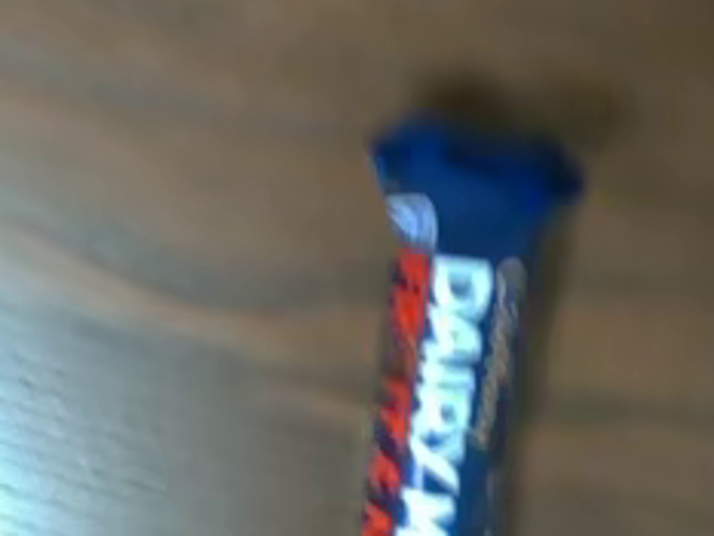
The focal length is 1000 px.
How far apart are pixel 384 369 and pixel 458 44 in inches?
2.52

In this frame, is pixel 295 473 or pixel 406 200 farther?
pixel 295 473

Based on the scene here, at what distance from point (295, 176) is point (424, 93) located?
0.03 m

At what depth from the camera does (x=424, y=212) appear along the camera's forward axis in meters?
0.18

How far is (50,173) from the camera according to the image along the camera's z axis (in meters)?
0.20

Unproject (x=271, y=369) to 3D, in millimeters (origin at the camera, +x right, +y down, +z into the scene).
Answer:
(-18, 21, 207)

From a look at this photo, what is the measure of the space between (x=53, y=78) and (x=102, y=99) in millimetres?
11

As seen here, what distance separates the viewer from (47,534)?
8.36 inches

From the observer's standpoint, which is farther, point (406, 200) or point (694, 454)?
point (694, 454)

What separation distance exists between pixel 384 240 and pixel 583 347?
4.5cm

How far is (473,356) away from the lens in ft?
0.60

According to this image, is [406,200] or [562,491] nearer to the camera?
[406,200]

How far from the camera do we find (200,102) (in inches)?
7.75

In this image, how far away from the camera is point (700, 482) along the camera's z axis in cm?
21.4

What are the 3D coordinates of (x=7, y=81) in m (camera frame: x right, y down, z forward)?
(-0.071, -0.038, 0.195)

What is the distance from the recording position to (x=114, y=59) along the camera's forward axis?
195mm

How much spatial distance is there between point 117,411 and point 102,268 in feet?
0.10

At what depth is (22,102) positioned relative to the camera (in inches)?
7.70

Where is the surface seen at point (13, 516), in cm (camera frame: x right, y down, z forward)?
(-7.6, 5.5, 21.1)

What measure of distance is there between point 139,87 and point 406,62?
2.08 inches

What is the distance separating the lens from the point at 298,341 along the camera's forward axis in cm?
20.6
